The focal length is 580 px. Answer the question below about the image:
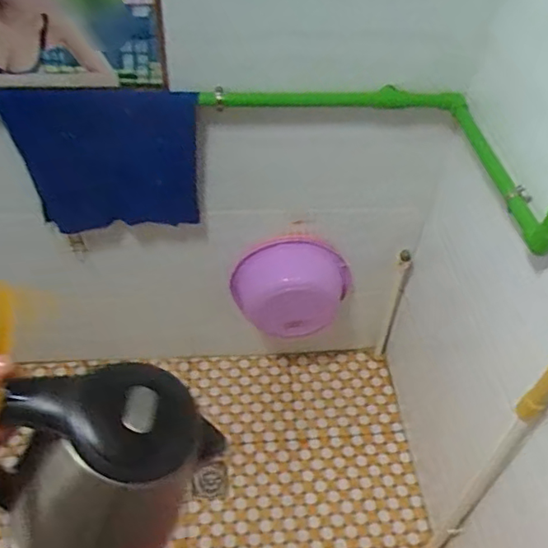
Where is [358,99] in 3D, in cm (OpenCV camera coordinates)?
(16.7, -34.3, 114.0)

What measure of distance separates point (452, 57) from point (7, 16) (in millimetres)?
887

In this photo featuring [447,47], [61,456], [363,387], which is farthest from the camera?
[363,387]

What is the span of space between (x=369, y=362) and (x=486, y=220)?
0.568m

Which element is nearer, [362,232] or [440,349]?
[362,232]

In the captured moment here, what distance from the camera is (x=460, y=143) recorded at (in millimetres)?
1248

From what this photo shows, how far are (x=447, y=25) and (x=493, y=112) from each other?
0.665ft

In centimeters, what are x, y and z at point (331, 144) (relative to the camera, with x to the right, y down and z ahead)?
(12.5, -28.0, 125.4)

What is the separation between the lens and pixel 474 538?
1.326 m

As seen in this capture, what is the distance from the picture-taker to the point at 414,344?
1679mm

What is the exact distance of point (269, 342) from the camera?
69.99 inches

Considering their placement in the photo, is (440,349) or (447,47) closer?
(447,47)

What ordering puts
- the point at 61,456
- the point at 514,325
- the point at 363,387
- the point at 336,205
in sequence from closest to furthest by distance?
the point at 61,456, the point at 336,205, the point at 514,325, the point at 363,387

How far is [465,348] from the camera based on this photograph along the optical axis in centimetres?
160.5

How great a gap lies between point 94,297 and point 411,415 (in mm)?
922

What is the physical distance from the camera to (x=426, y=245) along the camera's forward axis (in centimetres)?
152.5

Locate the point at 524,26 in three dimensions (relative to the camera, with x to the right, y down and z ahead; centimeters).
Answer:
(42.5, -41.9, 98.7)

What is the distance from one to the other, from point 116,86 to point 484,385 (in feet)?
3.837

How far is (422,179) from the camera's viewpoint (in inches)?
53.62

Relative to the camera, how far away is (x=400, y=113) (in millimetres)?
1187

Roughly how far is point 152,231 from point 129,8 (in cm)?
49.7

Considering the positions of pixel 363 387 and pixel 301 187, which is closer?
pixel 301 187

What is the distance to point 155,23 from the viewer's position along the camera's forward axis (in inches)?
40.94
